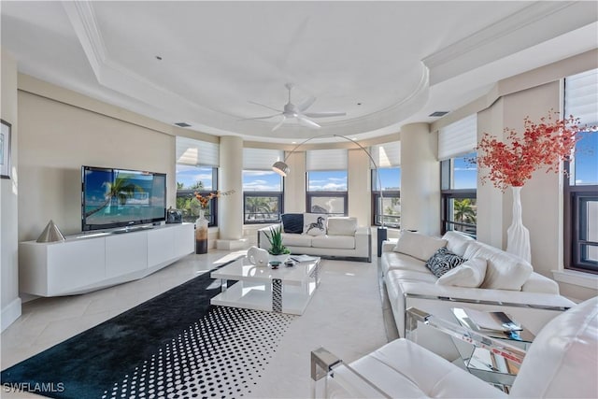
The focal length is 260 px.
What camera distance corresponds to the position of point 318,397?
1121 mm

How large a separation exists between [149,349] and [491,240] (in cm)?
392

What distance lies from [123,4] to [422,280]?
3629 mm

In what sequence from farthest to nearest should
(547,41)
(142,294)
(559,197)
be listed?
(142,294) > (559,197) > (547,41)

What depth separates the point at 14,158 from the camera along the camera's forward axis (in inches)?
103

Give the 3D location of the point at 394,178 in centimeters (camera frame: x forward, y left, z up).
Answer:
(585, -216, 49)

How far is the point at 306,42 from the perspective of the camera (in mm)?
2678

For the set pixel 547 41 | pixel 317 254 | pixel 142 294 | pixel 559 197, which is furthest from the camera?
pixel 317 254

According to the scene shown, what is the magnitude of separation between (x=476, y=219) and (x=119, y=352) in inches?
173

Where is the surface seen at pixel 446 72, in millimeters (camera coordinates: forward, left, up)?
(2961, -1682, 1453)

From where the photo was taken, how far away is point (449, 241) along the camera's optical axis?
341cm

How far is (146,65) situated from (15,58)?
1152 mm

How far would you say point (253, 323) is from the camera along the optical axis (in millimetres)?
2490

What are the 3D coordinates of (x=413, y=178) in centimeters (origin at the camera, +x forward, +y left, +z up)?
(498, -220, 41)

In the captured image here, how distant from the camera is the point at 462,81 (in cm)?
302

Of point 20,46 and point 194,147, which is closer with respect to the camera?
point 20,46

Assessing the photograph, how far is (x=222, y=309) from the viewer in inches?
110

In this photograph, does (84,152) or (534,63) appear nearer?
(534,63)

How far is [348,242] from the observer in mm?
4844

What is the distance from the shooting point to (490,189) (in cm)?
337

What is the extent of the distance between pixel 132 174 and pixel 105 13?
222cm

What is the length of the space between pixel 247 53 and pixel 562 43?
2.96 m

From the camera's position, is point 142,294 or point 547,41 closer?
point 547,41
